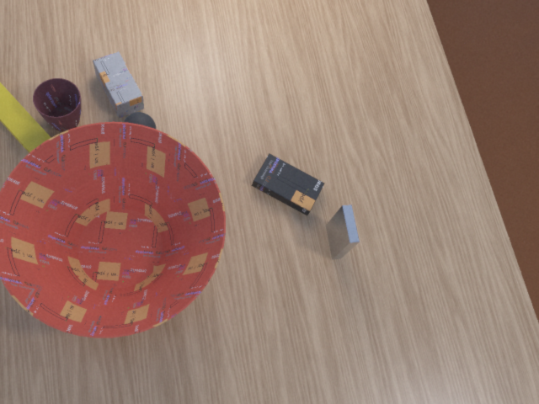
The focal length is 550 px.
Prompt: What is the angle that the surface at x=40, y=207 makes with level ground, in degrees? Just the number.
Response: 55

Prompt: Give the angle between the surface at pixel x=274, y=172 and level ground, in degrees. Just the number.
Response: 0

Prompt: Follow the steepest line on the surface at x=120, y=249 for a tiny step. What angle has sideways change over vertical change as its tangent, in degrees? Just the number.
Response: 90

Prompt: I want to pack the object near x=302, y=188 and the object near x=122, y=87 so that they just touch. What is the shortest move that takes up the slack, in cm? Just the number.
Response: 18.0

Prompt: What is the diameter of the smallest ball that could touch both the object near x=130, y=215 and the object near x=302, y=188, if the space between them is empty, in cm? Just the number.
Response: 10.5

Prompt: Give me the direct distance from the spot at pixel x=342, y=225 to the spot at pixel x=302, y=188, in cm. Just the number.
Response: 8.7

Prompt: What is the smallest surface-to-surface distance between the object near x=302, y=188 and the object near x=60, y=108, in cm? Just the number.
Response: 23.6

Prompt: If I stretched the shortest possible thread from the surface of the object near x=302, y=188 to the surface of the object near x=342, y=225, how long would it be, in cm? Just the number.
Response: 2.8

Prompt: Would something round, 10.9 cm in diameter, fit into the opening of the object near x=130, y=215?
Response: yes

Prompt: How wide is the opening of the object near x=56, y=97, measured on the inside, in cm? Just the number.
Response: 5.4

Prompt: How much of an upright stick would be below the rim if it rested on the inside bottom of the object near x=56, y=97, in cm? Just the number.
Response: 5.1

